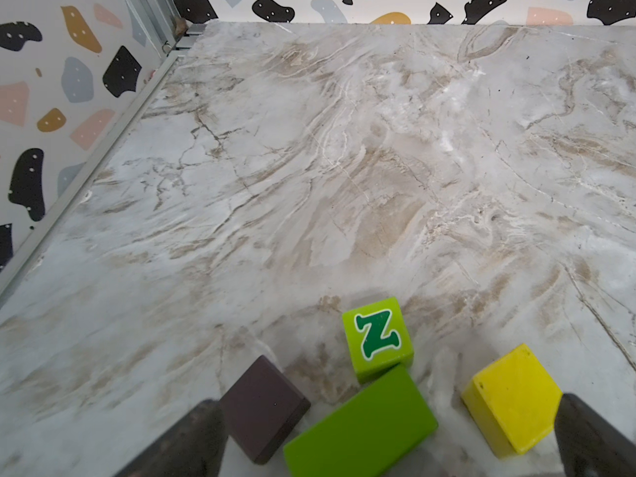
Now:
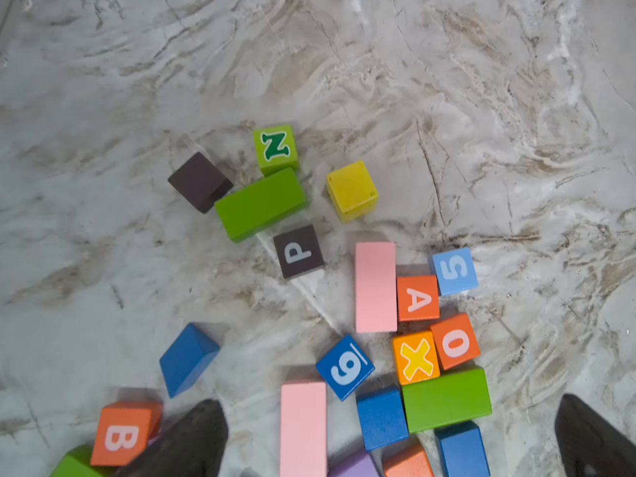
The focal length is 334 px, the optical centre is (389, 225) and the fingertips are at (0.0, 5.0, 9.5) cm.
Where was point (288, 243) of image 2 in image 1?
out of view
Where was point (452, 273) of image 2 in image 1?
out of view
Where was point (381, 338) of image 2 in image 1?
out of view
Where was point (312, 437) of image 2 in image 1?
out of view
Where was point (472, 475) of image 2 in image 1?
out of view
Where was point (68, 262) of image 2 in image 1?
out of view
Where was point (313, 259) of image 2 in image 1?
out of view
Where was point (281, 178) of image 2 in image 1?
[389, 387]
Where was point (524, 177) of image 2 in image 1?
out of view
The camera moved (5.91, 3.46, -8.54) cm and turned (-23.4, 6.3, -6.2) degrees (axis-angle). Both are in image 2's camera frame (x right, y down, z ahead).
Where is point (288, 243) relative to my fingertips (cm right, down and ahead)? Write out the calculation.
Same point in image 1: out of view, so can't triangulate
Depth ≈ 23.7 cm
Right of the camera = (x − centre x) × depth / focal length = (288 − 389) × 23.7 / 334 = -7.2 cm
Down from the camera = (y − centre y) × depth / focal length = (243 − 225) × 23.7 / 334 = 1.3 cm
From the fingertips = (right, down, depth) − fingertips = (-7.2, 1.3, 23.7) − (0.0, 5.0, 9.5) = (-7.2, -3.7, 14.2) cm
Between the fingers? no
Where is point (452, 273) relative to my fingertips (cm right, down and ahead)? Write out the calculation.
Same point in image 1: out of view, so can't triangulate
Depth ≈ 24.7 cm
Right of the camera ≈ 4.7 cm
Down from the camera ≈ 3.3 cm
From the fingertips = (right, down, depth) − fingertips = (4.7, 3.3, 24.7) − (0.0, 5.0, 9.5) = (4.7, -1.7, 15.2) cm
Between the fingers? no
